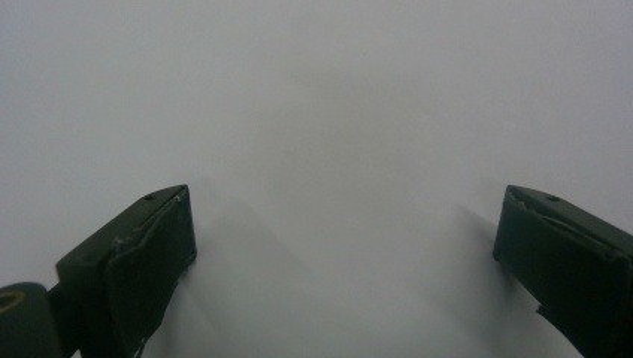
**At what distance from the camera does the point at [126, 311] appear? Answer in a sentence.**
I'd say 60 millimetres.

**The point at [38, 127] to the point at [556, 26], how far? Tell me briefly.**
Somewhere around 221 millimetres.

**How far is the point at [223, 140] from the point at [126, 311]? Tell me briefly.**
~74 millimetres

**Which object lies further away from the lens, the point at [388, 245] or the point at [102, 60]? Tell me briefly.**
Probably the point at [102, 60].

**Quick one: depth of the point at [38, 127]? Tell me briefly.**
125 millimetres or so.

